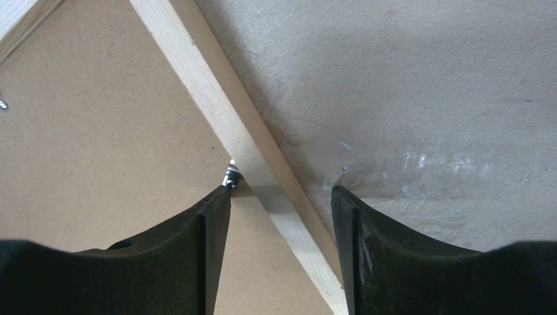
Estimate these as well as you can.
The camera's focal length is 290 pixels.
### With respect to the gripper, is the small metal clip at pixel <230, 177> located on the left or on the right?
Left

